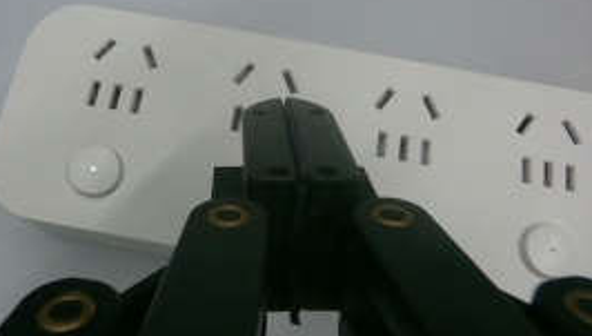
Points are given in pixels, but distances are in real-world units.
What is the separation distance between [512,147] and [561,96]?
2.4 centimetres

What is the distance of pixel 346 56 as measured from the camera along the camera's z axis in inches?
5.80

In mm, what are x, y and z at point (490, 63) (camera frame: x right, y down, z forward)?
(72, -39, 188)

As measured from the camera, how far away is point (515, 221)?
141mm

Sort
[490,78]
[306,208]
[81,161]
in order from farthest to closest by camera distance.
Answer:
[490,78]
[81,161]
[306,208]

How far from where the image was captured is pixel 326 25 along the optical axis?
0.606ft

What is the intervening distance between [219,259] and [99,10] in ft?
0.359

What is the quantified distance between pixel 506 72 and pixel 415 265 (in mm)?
145

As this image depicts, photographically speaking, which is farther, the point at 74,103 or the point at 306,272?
the point at 74,103

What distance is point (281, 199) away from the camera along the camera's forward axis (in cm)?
8.0

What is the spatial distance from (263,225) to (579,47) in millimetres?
176

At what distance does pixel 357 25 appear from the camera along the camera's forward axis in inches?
7.33

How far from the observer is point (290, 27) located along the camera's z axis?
18.3 centimetres

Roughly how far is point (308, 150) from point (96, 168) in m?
0.070

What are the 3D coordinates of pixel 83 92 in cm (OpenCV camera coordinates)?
(-6.2, -2.2, 13.4)

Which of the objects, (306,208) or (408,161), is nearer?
(306,208)

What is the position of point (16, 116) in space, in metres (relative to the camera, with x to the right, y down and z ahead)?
(-0.080, -0.015, 0.130)

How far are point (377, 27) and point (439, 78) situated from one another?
0.156 feet

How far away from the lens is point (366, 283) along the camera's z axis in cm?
7.2

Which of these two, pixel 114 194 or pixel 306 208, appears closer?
pixel 306 208

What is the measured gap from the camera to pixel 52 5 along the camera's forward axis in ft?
0.570

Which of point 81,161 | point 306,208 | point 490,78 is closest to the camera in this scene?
point 306,208

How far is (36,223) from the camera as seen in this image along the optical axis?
0.419ft
